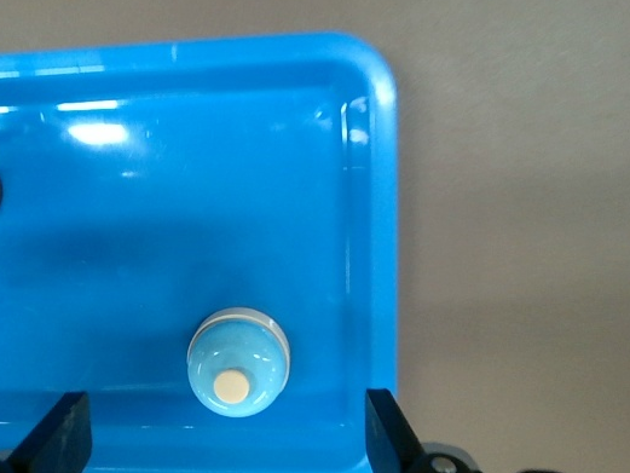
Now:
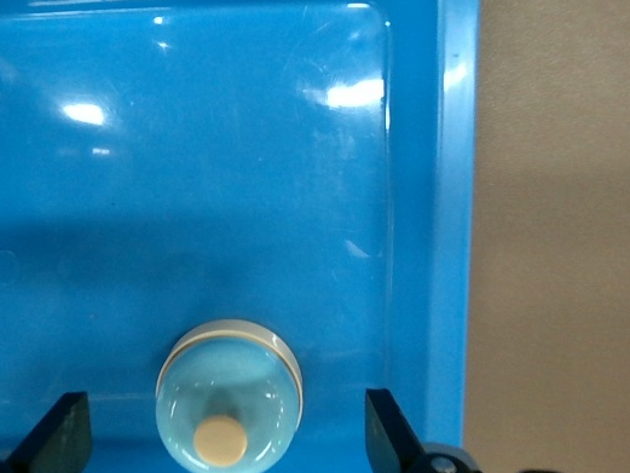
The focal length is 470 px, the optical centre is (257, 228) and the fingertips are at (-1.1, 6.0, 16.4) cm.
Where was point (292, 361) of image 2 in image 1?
[282, 337]
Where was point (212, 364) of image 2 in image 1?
[225, 337]
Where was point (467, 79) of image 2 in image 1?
[391, 142]
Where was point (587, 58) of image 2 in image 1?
[482, 123]
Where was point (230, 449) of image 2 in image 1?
[238, 392]
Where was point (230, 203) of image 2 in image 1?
[238, 223]
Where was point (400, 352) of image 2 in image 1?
[356, 328]
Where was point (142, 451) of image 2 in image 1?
[175, 401]
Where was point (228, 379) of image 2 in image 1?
[237, 347]
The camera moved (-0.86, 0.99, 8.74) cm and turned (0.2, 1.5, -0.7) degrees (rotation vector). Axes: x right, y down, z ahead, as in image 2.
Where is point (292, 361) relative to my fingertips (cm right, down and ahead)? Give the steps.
Same point in image 1: (282, 337)
Lens distortion: small
Corrected for the turn = (282, 337) rotated by (-0.2, -1.5, 0.7) degrees = (268, 339)
Shift in x = 268 − 292 = -24 px
Pixels from centre = 268 − 257 = 11 px
Depth = (focal length × move right − pixels from centre × move ahead) ÷ shift = (470 × (-0.86) − 11 × 8.74) ÷ (-24) = (-404.2 − 96.14) ÷ (-24) = -500.34 ÷ (-24) = 20.8 cm
Right of the camera = (x − centre x) × depth ÷ focal length = (292 − 257) × 20.8 ÷ 470 = 1.5 cm
Down from the camera = (y − centre y) × depth ÷ focal length = (361 − 228) × 20.8 ÷ 470 = 5.9 cm
From the fingertips = (right, down, depth) − fingertips = (1.5, 5.9, 20.8) − (-1.1, 6.0, 16.4) = (2.6, -0.1, 4.4) cm
Between the fingers? no
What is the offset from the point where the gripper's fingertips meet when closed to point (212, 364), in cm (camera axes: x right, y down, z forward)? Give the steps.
Same point in image 1: (225, 337)
Lens distortion: small
Corrected for the turn = (225, 337) rotated by (-0.2, -1.5, 0.7) degrees = (211, 338)
Shift in y = 338 − 364 = -26 px
Pixels from centre = 338 − 228 = 110 px
Depth = (focal length × move down − pixels from centre × move ahead) ÷ shift = (470 × 0.99 − 110 × 8.74) ÷ (-26) = (465.3 − 961.4) ÷ (-26) = -496.1 ÷ (-26) = 19.1 cm
Right of the camera = (x − centre x) × depth ÷ focal length = (212 − 257) × 19.1 ÷ 470 = -1.8 cm
Down from the camera = (y − centre y) × depth ÷ focal length = (364 − 228) × 19.1 ÷ 470 = 5.5 cm
From the fingertips = (right, down, depth) − fingertips = (-1.8, 5.5, 19.1) − (-1.1, 6.0, 16.4) = (-0.7, -0.5, 2.7) cm
Between the fingers? no
